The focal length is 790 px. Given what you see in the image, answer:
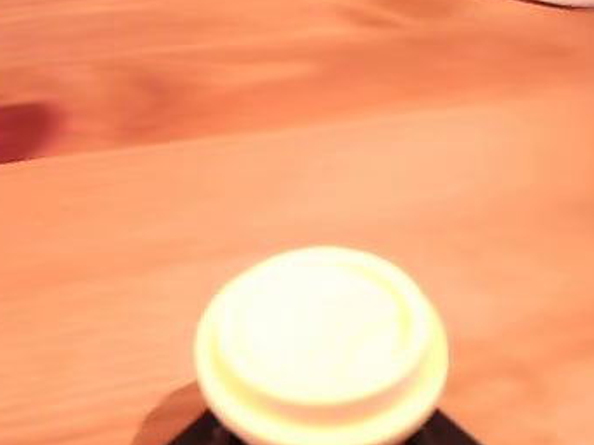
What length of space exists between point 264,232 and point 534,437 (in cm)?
7.4

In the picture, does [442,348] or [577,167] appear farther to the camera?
[577,167]

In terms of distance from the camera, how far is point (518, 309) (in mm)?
169

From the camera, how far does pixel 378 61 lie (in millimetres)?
242

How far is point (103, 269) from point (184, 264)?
0.059 feet

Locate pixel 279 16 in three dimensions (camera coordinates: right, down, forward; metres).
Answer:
(-0.006, -0.068, 0.260)

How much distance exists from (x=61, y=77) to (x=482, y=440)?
0.157 metres

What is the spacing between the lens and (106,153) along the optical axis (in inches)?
8.05

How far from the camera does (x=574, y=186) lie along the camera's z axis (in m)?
0.200

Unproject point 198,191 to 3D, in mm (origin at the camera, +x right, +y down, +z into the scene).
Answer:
(-24, -8, 195)

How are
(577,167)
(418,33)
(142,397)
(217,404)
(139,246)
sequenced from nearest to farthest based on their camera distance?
(217,404) → (142,397) → (139,246) → (577,167) → (418,33)

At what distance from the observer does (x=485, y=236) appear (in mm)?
186

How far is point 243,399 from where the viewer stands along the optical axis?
101 millimetres

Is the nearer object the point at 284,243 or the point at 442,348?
the point at 442,348

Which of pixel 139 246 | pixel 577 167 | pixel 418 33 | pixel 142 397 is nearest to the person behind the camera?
pixel 142 397

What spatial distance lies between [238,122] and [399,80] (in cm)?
5.2

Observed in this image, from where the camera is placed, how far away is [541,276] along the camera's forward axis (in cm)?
17.7

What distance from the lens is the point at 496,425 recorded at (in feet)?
0.485

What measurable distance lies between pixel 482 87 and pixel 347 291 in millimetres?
139

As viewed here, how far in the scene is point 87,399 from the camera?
0.488ft

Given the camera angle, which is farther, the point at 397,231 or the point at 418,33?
the point at 418,33

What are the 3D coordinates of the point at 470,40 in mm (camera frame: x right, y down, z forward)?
(55, -58, 252)

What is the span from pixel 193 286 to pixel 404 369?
0.079m
